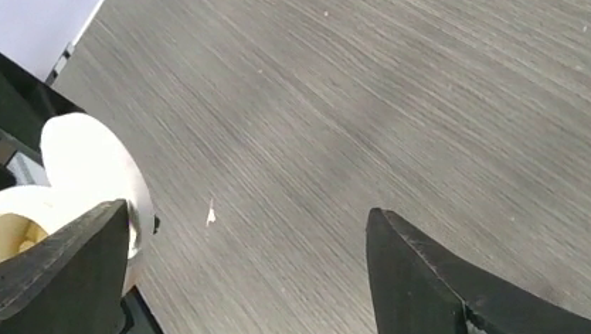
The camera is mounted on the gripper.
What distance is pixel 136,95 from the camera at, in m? Somewhere near 0.607 m.
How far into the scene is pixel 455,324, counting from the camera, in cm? Close to 8.2 cm.
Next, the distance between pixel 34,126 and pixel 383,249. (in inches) Straight line: 5.4 in.
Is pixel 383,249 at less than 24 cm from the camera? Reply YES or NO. YES
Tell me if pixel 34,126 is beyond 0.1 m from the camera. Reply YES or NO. YES
